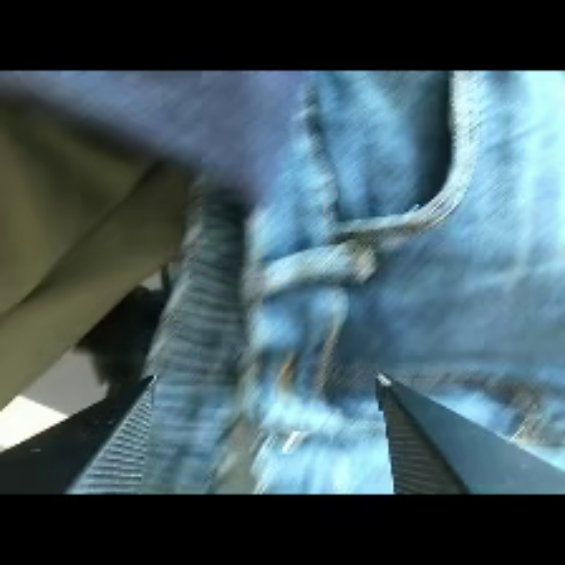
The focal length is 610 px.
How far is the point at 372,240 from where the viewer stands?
0.253 metres

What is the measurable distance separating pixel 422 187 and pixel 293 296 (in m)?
0.074

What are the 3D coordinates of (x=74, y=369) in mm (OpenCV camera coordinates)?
(-88, 36, 282)

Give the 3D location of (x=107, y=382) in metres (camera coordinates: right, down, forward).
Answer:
(-0.074, 0.042, 0.285)

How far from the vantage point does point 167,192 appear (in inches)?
10.26

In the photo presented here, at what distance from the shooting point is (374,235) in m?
0.253

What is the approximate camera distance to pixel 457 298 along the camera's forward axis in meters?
0.263

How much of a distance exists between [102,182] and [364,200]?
11.0 centimetres

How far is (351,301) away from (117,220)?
106 mm

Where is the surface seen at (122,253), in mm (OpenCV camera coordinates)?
(-60, -17, 260)

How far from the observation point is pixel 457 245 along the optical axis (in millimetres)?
260

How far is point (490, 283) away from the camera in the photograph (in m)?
0.263

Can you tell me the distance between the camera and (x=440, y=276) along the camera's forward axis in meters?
0.261

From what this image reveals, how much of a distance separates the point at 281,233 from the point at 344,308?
1.64 inches

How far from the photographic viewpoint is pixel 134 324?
0.935ft

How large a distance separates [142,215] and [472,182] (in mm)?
143

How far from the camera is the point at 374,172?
258mm

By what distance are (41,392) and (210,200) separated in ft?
0.395
